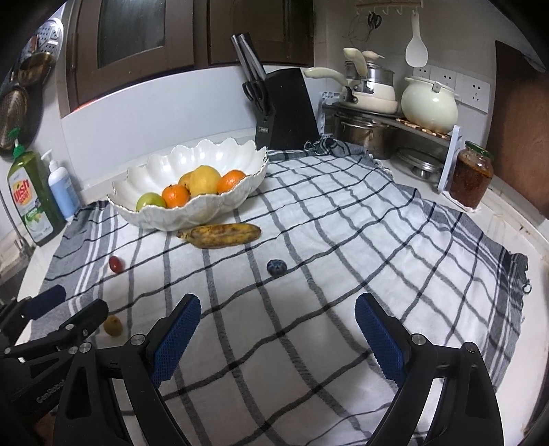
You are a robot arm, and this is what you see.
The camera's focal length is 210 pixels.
(1) How must the white bowl at (x=161, y=172) translate in the camera frame (left/right, up/down, forward/back) to arrive where the banana at (x=210, y=236) is? I need it in inches.
Solution: right: 6.6, down: 5.3, back: 5.6
(2) In terms of the image's left and right, which way does the white bowl at (x=161, y=172) go to reach the dark blueberry-like fruit at (x=277, y=267)?
Solution: right
(3) In the photo, compared with the white bowl at (x=161, y=172), is the dark blueberry-like fruit at (x=277, y=267) down or up?
Solution: down
(4) Compared with the white bowl at (x=161, y=172), is the dark blueberry-like fruit at (x=277, y=267) closer to the camera or farther from it?
Solution: closer
(5) Looking at the gripper camera image, is the banana narrower than 0.6 inches?
Solution: No.
